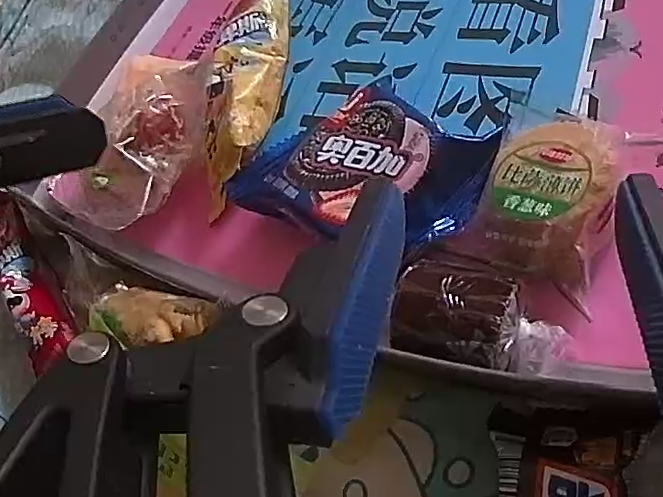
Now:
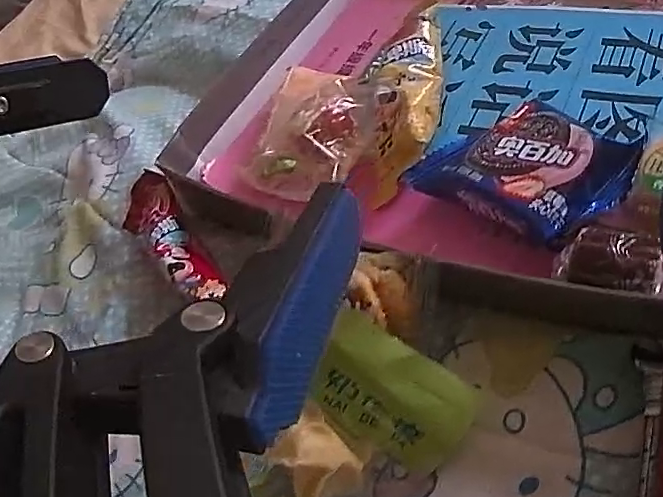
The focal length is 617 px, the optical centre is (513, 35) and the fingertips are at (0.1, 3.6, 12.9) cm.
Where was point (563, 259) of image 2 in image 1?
[389, 305]
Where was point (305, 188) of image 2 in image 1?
[117, 210]
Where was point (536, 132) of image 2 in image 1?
[367, 129]
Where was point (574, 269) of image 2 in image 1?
[397, 322]
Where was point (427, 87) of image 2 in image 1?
[262, 72]
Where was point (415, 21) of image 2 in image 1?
out of view
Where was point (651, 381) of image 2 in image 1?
[506, 466]
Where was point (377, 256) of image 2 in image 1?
[177, 298]
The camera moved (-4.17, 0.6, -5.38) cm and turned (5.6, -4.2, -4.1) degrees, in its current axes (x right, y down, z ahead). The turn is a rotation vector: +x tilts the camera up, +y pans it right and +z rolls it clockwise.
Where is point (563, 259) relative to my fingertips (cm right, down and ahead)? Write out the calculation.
Same point in image 1: (389, 305)
Lens distortion: too large to triangulate
Depth ≈ 18.7 cm
Right of the camera ≈ 1.6 cm
Down from the camera ≈ 7.2 cm
Offset = (right, down, depth) − fingertips = (1.6, 7.2, 18.7) − (0.1, 3.6, 12.9) = (1.5, 3.6, 5.8) cm
Would the fingertips close on that exact spot? no
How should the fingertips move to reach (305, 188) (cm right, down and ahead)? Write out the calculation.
Same point in image 1: (117, 210)
Lens distortion: too large to triangulate
Depth ≈ 23.3 cm
Right of the camera ≈ -8.4 cm
Down from the camera ≈ 6.2 cm
Offset = (right, down, depth) − fingertips = (-8.4, 6.2, 23.3) − (0.1, 3.6, 12.9) = (-8.5, 2.6, 10.4) cm
Would the fingertips close on that exact spot? no
